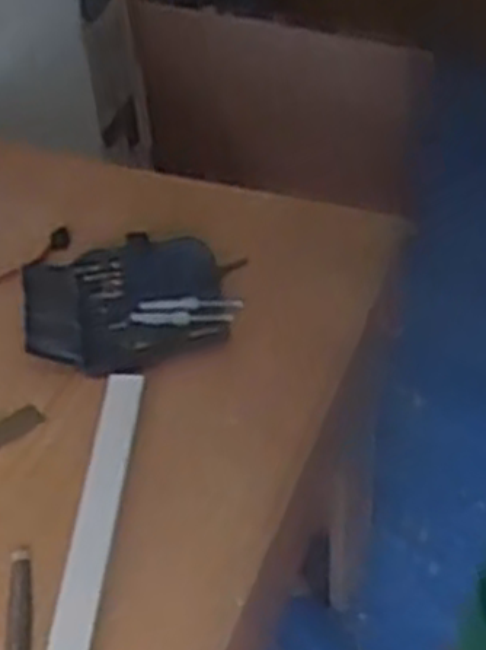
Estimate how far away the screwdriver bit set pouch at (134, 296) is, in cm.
112.1
